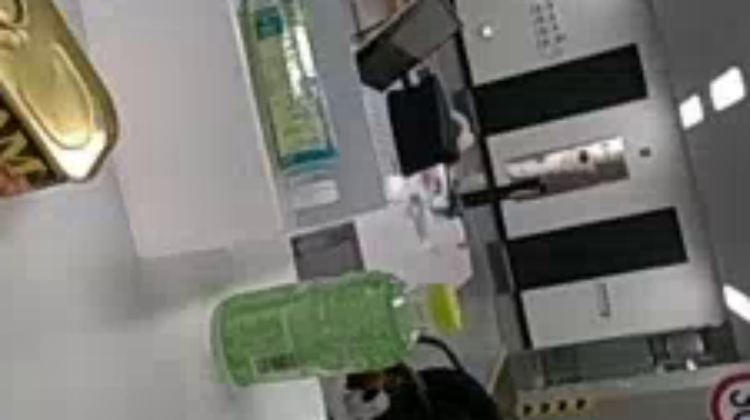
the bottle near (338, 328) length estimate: 15.4 cm.
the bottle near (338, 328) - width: 5.6 cm.
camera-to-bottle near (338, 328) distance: 44.2 cm.
